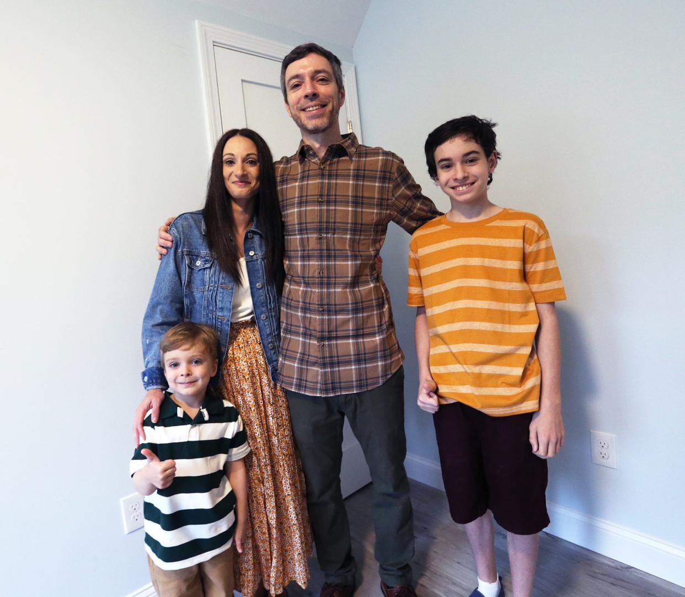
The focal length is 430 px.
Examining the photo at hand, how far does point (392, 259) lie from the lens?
6.94ft

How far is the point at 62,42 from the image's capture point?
4.31 feet

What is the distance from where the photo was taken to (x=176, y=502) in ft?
3.61

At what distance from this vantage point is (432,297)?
1.25 metres

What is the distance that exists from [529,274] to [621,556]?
3.81 feet

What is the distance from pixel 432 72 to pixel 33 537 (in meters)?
2.22

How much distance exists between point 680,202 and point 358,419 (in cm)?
118

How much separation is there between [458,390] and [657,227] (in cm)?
84

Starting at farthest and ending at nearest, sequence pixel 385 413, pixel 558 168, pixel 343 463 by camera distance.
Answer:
1. pixel 343 463
2. pixel 558 168
3. pixel 385 413

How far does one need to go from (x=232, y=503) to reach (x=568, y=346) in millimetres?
1269

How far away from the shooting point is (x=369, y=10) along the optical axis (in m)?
2.06

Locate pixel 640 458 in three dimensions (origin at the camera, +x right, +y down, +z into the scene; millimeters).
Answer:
(1016, 545, 1454)

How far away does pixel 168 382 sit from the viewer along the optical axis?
45.6 inches

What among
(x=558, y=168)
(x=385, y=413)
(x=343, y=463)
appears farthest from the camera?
(x=343, y=463)

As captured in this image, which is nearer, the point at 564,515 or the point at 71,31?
the point at 71,31

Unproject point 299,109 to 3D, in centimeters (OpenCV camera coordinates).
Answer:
(-13, -57, 128)

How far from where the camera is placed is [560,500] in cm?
167

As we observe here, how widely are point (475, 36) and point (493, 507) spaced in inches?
67.1

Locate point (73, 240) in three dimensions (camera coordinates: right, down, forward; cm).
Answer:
(-84, -18, 134)

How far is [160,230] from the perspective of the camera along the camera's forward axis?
4.17 ft

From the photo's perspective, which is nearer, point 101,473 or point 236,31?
point 101,473

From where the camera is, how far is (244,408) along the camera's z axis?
1256 mm
